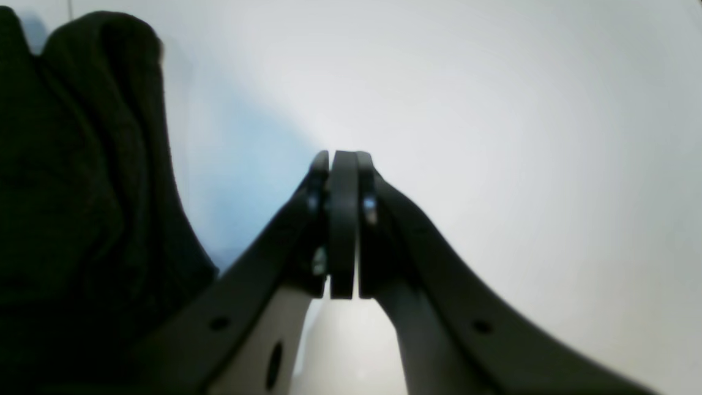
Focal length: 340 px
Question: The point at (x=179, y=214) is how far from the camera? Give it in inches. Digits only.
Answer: 7.7

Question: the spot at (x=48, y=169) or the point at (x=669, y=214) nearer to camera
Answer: spot at (x=48, y=169)

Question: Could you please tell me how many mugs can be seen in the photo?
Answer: There are no mugs in view.

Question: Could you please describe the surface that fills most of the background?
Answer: It is a plain, smooth, whitish surface.

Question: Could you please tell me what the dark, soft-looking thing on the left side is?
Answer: It looks like a piece of dark, folded cloth.

